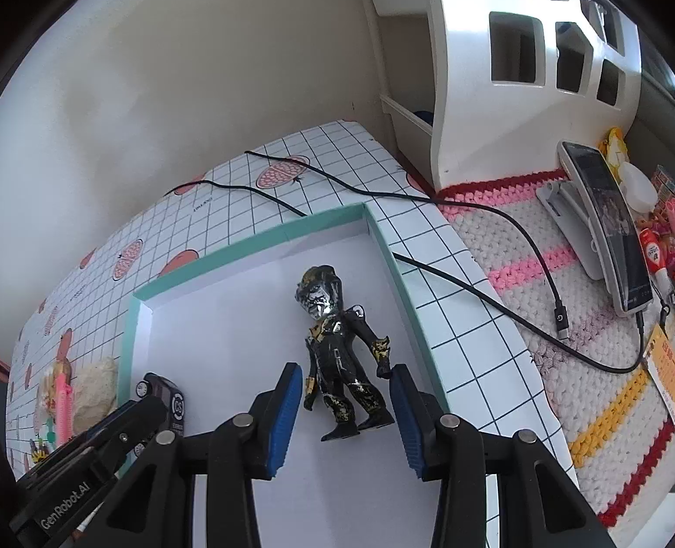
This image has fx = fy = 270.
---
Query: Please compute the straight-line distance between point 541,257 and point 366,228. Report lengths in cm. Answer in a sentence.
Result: The distance is about 14.2 centimeters.
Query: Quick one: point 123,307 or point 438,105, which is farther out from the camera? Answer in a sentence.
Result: My answer is point 123,307.
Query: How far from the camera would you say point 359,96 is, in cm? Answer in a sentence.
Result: I'd say 40.2 centimeters.
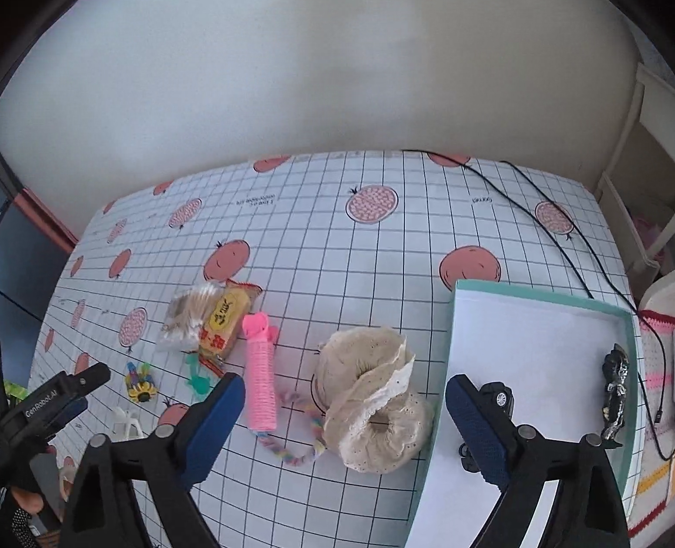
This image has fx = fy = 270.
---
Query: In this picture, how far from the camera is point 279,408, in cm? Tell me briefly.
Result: About 21.6 centimeters.
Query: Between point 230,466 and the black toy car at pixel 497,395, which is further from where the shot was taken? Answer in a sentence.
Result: The farther one is point 230,466.
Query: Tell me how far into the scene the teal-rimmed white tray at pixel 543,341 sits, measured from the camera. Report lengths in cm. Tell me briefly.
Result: 19.4 centimeters from the camera.
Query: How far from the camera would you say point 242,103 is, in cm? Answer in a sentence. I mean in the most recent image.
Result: That's 40.4 centimeters.
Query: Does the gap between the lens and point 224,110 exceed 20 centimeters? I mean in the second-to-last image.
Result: yep
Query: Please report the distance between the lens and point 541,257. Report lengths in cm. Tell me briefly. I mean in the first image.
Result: About 16.3 centimeters from the camera.
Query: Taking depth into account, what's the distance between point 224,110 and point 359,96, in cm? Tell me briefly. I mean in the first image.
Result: About 23.3 centimeters.
